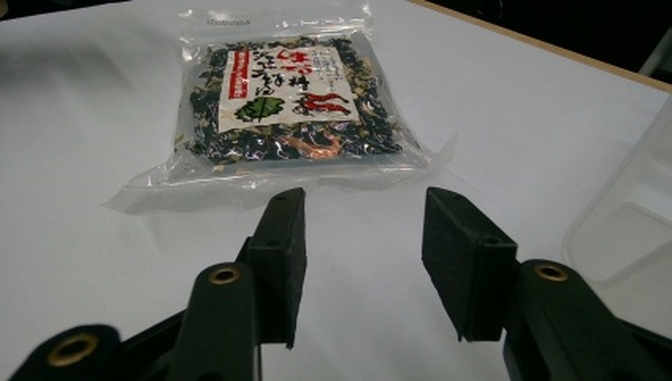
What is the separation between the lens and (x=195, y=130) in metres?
0.235

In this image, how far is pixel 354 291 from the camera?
0.170 m

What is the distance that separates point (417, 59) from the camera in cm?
34.7

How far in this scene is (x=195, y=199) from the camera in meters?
0.208

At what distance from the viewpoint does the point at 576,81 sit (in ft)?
1.062

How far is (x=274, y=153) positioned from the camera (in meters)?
0.223

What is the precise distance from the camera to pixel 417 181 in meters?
0.224

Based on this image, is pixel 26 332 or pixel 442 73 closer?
pixel 26 332

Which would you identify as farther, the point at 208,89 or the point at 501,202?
the point at 208,89

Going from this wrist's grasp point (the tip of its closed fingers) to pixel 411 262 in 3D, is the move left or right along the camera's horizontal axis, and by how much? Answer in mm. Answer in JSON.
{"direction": "right", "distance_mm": 31}

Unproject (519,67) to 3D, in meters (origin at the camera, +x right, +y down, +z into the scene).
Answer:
(0.183, -0.122, 0.341)

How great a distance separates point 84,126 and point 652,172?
40.8cm

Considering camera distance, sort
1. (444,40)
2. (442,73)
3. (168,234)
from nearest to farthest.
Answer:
(168,234) → (442,73) → (444,40)

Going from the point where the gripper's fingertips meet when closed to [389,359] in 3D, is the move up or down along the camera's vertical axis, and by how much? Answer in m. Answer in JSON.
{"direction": "down", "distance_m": 0.066}

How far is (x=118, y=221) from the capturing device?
0.647ft

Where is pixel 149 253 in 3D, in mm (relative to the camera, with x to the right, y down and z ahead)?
(-100, 34, 184)

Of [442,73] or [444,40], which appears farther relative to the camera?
[444,40]

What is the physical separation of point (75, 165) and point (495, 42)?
413 millimetres

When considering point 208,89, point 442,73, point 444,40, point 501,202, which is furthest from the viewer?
point 444,40

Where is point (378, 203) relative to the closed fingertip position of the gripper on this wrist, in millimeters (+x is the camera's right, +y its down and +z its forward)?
(17, 2, 97)

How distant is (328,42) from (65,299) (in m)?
0.282

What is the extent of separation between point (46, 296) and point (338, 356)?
0.471 ft

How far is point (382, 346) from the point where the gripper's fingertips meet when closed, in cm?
7.5

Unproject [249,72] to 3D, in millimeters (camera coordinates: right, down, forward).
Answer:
(-70, -97, 283)

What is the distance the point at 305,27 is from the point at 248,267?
0.338 metres

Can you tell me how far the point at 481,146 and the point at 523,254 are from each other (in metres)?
0.093

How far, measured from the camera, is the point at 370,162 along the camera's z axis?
22.6 centimetres
